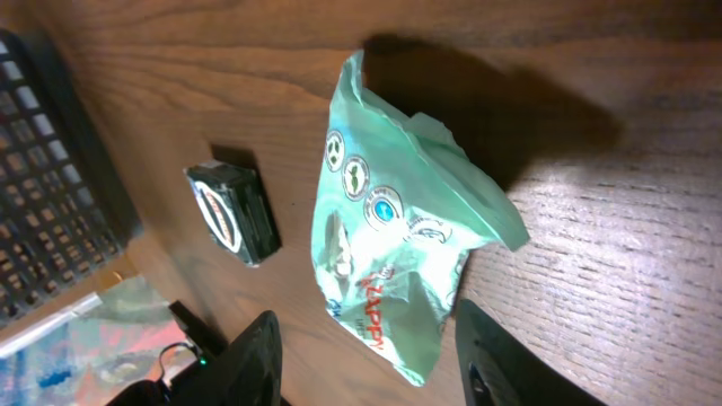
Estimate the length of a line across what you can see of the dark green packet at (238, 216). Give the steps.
True span ≈ 7.9 cm
Endpoints: (215, 160), (258, 263)
Span in pixels = √((258 − 215)² + (263 − 160)²) = 112 px
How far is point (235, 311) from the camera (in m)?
0.441
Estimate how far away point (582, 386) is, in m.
0.134
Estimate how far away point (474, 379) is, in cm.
7.8
